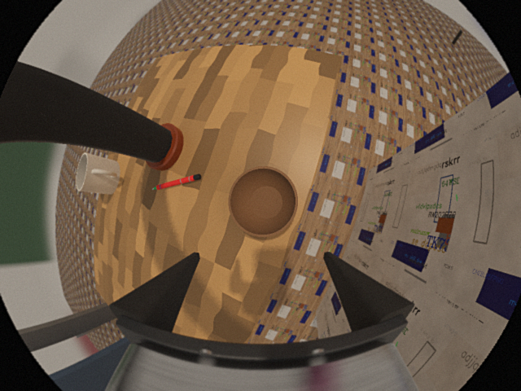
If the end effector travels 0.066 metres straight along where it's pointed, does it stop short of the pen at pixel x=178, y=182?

Yep

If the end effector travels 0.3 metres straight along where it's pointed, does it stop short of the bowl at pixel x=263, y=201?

Nope

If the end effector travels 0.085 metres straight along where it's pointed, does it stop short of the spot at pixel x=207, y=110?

Yep

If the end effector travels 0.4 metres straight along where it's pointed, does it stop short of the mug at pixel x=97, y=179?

Nope

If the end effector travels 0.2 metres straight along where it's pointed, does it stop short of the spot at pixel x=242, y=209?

Nope

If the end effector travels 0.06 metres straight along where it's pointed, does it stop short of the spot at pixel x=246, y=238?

Yep

